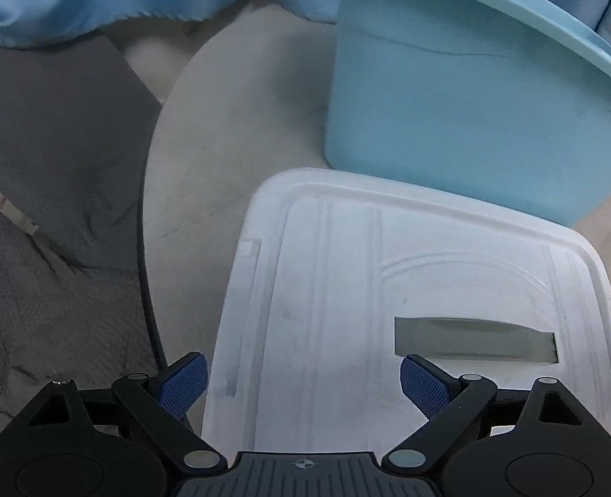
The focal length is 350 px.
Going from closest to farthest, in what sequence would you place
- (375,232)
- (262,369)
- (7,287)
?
1. (262,369)
2. (375,232)
3. (7,287)

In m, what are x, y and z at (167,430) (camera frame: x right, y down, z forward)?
(-0.031, 0.040, 0.066)

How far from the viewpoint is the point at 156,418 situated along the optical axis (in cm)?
7.0

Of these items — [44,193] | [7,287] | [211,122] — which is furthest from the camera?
[44,193]

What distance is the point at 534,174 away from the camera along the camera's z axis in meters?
0.219

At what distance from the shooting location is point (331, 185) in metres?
0.231

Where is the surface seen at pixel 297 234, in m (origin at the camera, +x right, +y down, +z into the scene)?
(-0.005, -0.008, 0.212)

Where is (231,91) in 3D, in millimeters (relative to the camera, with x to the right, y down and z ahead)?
(-72, -155, 314)

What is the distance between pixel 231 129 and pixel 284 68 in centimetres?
12.7

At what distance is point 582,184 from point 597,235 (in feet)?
0.384

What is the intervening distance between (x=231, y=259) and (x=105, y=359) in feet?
1.233

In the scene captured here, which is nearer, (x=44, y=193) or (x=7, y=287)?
(x=7, y=287)

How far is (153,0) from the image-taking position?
0.498 metres

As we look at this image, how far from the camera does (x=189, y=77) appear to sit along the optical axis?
32.7cm

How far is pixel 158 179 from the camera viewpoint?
241 millimetres

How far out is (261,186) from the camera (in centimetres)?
22.2

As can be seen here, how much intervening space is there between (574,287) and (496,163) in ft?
0.397

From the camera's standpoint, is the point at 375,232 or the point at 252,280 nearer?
the point at 252,280

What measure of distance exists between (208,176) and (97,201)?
17.45 inches

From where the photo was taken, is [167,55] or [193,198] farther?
[167,55]

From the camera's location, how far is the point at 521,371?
7.02 inches

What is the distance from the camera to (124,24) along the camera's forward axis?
57.6 cm

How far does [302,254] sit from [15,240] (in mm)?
484
